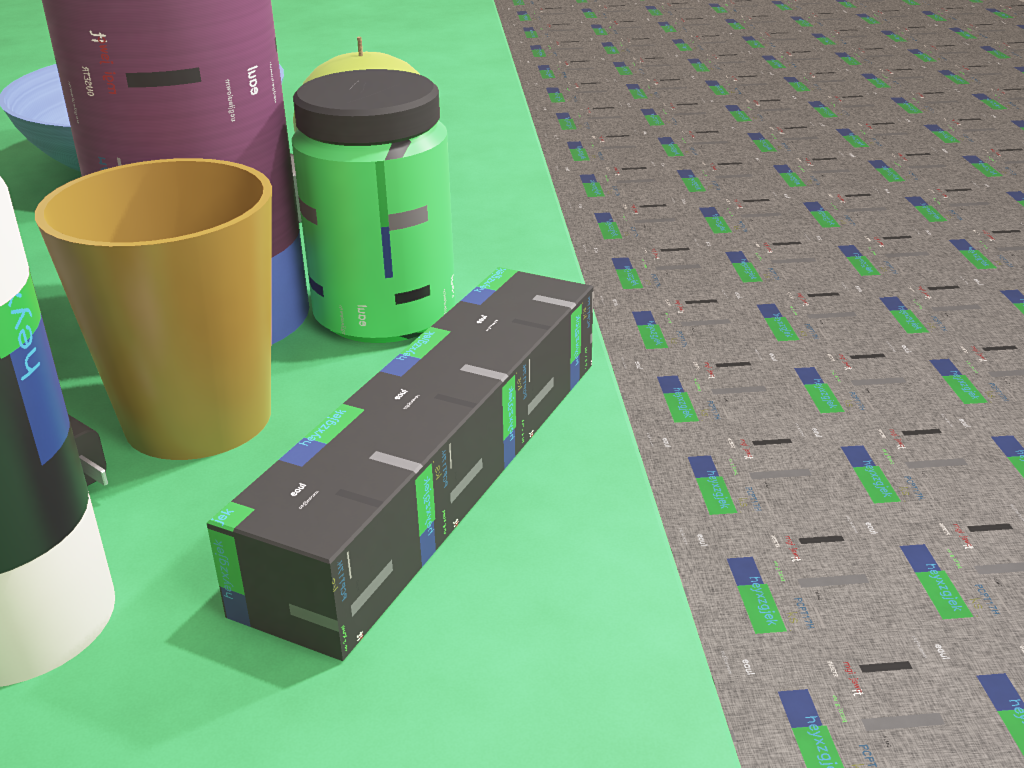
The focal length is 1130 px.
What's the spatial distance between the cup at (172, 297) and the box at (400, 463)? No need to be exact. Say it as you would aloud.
ten centimetres
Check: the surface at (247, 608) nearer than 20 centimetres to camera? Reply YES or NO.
NO
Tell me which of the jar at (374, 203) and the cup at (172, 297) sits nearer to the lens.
the cup
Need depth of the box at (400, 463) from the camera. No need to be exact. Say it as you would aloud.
thirty-six centimetres
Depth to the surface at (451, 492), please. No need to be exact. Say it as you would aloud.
thirty-eight centimetres
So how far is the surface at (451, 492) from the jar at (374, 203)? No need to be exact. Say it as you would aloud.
fourteen centimetres
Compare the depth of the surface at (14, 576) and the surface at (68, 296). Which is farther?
the surface at (68, 296)
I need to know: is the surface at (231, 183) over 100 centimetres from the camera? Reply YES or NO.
NO
